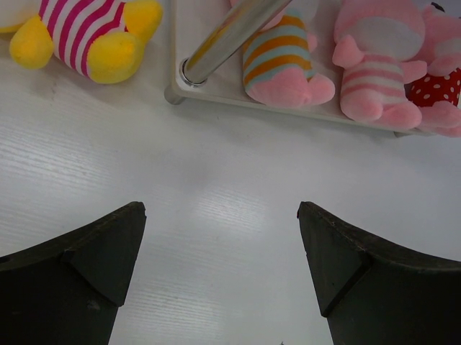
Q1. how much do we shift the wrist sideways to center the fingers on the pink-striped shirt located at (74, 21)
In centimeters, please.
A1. 12.5 left

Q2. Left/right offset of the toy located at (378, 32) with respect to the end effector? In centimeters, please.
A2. 18.0 right

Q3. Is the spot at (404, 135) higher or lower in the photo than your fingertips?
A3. higher

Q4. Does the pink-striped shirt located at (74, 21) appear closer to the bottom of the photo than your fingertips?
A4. no

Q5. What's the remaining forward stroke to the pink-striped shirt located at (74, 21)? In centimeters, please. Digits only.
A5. 16.4

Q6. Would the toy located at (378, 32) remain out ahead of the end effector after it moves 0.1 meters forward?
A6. yes

